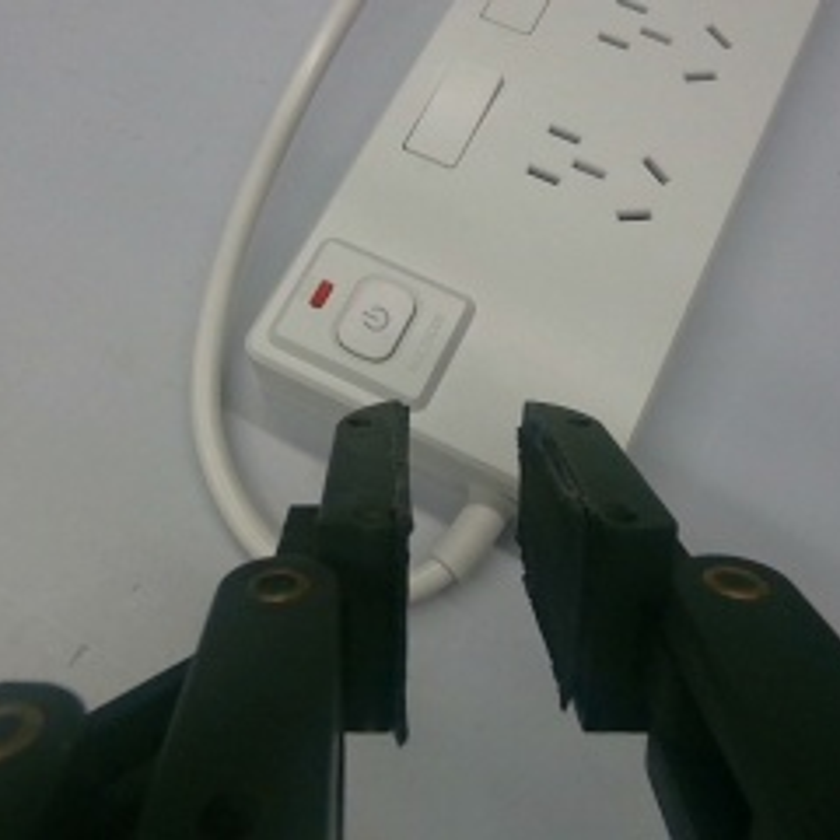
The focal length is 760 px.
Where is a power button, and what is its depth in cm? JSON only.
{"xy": [379, 306], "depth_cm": 16.6}
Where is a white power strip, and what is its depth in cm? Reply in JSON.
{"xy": [484, 292], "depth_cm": 16.9}
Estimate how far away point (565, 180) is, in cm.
17.7
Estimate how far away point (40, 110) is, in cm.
21.4
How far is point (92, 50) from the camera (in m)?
0.220
